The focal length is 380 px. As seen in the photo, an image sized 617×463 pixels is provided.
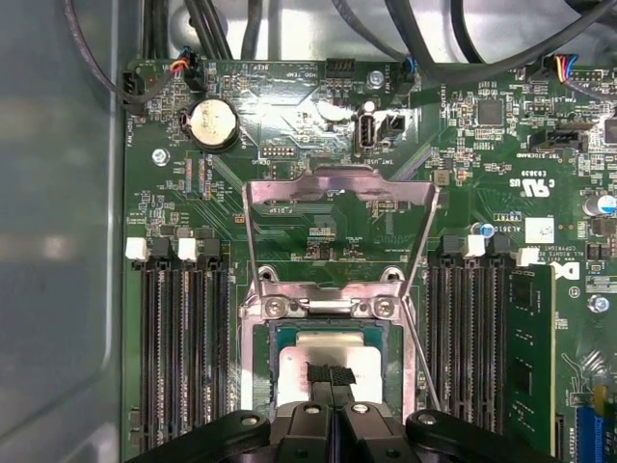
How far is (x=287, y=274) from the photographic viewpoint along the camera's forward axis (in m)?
0.169

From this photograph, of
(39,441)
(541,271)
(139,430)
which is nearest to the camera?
(39,441)

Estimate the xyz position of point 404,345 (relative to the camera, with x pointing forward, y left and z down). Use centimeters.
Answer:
(16.7, -4.3, 4.8)

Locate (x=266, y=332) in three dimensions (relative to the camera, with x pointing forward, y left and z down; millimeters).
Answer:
(166, 18, 41)

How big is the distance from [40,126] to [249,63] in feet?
0.293

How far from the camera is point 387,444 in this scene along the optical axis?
0.090 m

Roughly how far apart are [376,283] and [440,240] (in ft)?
0.106

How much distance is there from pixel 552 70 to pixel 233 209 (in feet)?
0.487

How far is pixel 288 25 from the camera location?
0.185 metres

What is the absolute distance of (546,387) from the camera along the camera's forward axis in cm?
13.9

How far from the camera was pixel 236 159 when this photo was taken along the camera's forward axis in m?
0.169

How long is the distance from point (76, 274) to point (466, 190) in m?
0.163

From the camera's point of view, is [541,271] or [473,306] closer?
[541,271]

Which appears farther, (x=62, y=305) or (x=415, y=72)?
(x=415, y=72)

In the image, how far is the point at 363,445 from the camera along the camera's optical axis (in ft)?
0.295

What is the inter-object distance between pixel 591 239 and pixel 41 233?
0.219m

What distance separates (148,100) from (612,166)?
20.5cm

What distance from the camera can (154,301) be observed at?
165 mm

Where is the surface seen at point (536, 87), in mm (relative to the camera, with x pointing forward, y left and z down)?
(172, -104, -68)

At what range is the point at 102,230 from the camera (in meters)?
0.157

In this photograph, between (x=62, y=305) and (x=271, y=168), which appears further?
(x=271, y=168)

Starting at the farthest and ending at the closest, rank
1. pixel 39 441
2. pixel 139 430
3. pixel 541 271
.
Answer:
pixel 139 430 > pixel 541 271 > pixel 39 441

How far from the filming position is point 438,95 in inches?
6.75
